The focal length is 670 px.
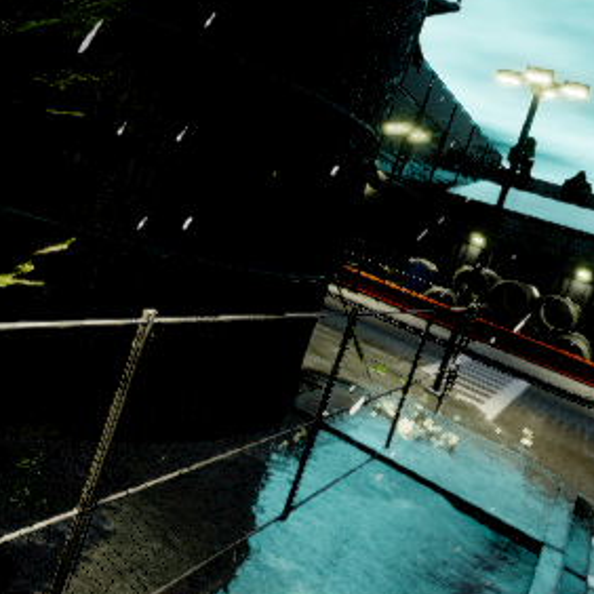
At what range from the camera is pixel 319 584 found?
9.38 meters

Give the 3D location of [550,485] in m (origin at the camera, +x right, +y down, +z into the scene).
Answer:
(5.21, 3.78, 17.53)

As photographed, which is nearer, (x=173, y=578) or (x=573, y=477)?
(x=173, y=578)

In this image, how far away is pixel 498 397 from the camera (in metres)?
27.2

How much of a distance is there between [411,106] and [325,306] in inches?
762

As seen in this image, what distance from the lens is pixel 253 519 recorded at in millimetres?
10180

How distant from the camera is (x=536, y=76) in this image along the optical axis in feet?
67.5

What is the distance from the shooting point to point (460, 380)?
27653mm

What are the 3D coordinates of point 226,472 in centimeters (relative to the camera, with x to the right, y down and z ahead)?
(-120, 259, 1119)

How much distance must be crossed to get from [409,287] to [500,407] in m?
20.7

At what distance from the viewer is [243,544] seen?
9.43 metres

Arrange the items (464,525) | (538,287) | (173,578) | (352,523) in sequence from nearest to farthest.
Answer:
(173,578)
(352,523)
(464,525)
(538,287)

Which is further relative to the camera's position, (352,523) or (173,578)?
(352,523)

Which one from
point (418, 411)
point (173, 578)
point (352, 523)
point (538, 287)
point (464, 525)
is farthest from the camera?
point (538, 287)

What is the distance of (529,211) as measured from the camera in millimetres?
48284

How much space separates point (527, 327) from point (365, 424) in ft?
109

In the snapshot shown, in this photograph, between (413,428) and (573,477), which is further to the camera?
(573,477)

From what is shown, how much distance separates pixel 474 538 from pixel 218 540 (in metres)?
6.03

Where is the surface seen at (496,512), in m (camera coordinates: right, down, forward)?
(3.29, 3.59, 14.22)

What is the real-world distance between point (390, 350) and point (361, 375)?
6982 millimetres

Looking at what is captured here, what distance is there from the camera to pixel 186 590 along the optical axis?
798 centimetres

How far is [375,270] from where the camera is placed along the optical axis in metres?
47.2

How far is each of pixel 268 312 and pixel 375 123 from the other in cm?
456
